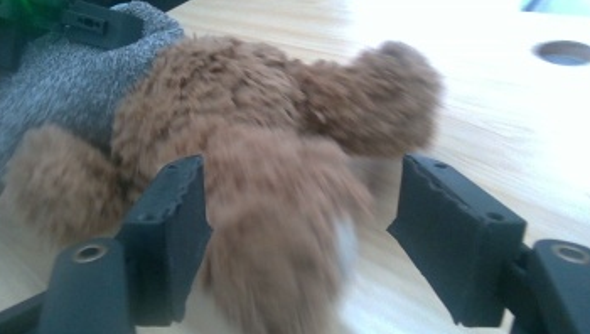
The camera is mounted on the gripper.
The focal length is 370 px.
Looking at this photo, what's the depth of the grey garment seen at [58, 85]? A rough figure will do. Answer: 21 centimeters
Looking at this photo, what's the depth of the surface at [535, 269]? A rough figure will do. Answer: 7 centimeters
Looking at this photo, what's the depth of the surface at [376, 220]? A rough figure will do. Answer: 25 centimeters
